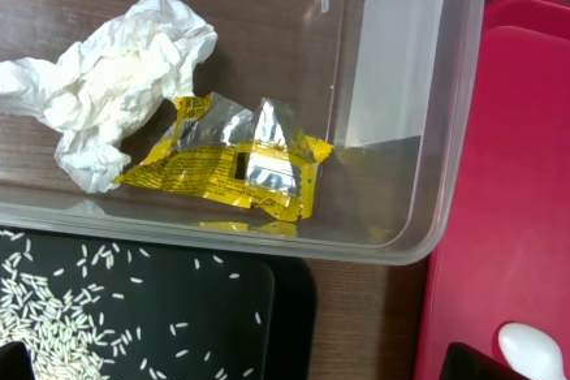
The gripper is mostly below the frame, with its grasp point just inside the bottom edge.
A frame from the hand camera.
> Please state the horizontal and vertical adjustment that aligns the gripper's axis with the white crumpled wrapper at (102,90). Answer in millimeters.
62mm to the left; 39mm up.
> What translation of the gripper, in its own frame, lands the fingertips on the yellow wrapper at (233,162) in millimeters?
3mm to the left; 9mm up; 114mm forward.
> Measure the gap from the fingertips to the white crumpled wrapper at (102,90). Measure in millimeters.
146mm.
